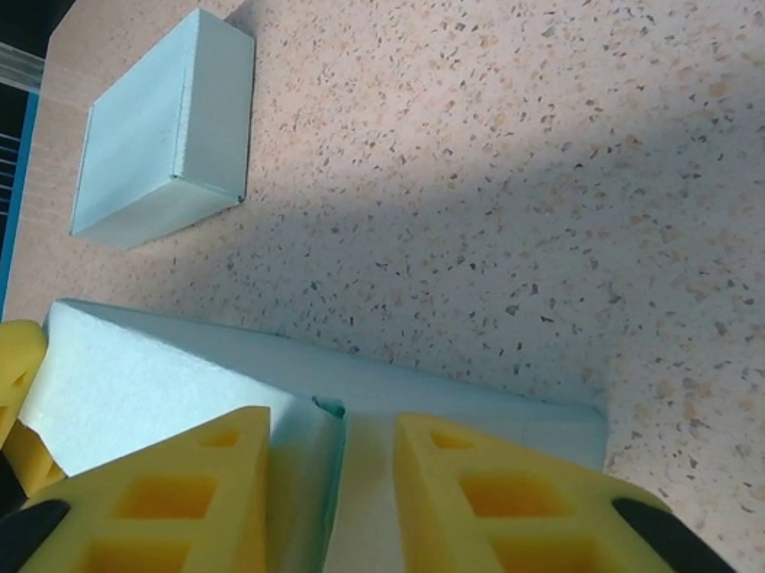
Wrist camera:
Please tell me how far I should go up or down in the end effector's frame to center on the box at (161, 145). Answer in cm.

It's 2.2 centimeters down.

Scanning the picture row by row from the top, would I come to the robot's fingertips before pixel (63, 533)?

Yes.

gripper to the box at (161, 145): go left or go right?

My answer: left.

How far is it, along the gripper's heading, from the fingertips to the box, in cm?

22.5 centimeters from the fingertips.

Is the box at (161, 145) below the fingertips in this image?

No.

